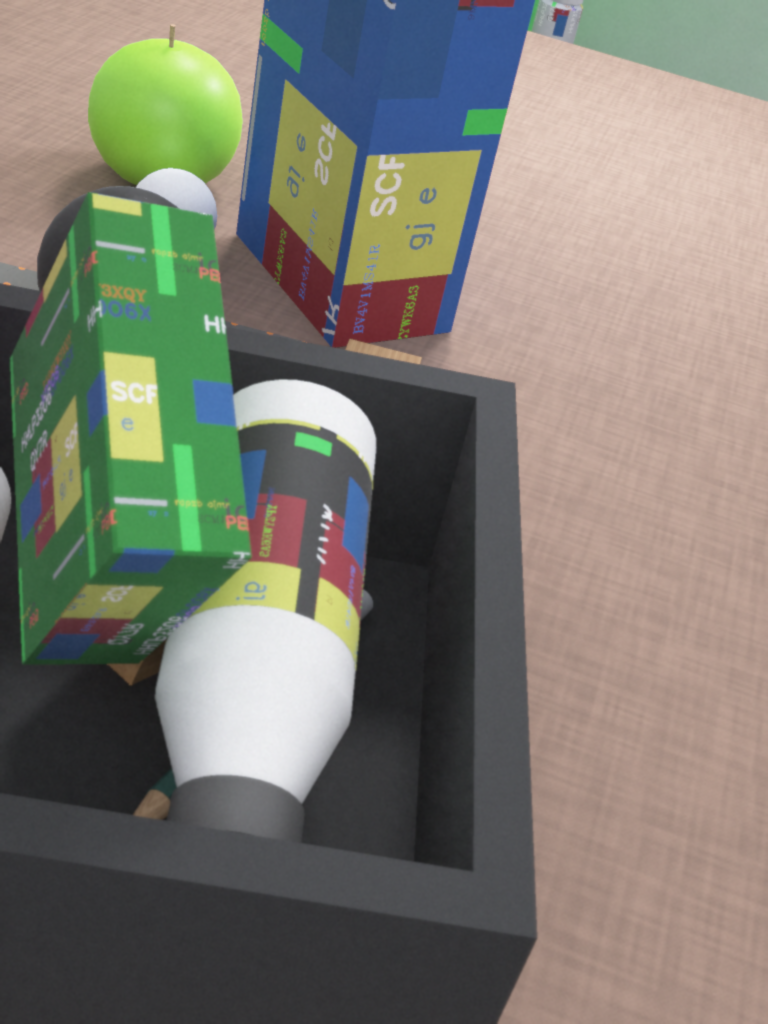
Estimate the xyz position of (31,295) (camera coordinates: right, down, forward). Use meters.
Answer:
(-0.109, -0.067, 0.383)

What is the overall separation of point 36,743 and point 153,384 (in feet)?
0.429

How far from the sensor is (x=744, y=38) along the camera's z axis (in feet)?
10.684

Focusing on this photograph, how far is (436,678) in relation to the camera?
0.357 m

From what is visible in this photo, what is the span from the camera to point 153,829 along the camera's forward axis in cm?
24.2

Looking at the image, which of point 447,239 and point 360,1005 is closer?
point 360,1005

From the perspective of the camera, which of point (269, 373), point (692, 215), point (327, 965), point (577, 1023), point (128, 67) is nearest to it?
point (327, 965)

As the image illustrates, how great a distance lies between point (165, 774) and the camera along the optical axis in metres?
0.334

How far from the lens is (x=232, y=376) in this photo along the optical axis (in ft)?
1.265

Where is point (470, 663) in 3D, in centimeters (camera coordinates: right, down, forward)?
(2.1, 3.7, 30.0)

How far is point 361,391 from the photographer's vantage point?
386mm

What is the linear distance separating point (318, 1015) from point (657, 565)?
24.7cm

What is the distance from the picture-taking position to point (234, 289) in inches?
22.07

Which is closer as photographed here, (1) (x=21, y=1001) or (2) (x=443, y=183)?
(1) (x=21, y=1001)

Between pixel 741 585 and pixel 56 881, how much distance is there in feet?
0.987

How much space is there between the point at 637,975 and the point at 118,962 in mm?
144

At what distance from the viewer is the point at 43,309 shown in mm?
302
